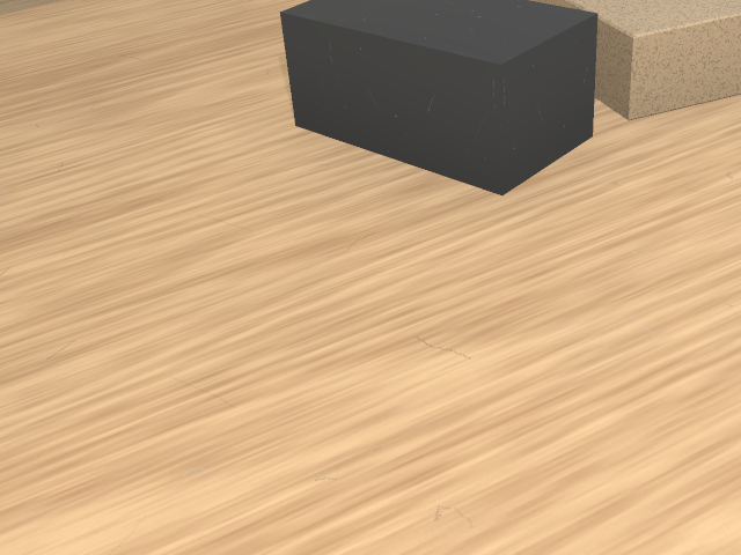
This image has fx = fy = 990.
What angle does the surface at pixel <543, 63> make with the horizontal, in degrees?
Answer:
90°
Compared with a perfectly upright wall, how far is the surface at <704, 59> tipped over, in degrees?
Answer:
0°
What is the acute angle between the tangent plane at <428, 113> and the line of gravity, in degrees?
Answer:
0°
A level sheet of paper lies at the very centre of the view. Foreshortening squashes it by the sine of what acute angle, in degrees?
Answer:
33°
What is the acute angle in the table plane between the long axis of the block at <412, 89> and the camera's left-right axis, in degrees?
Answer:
43°
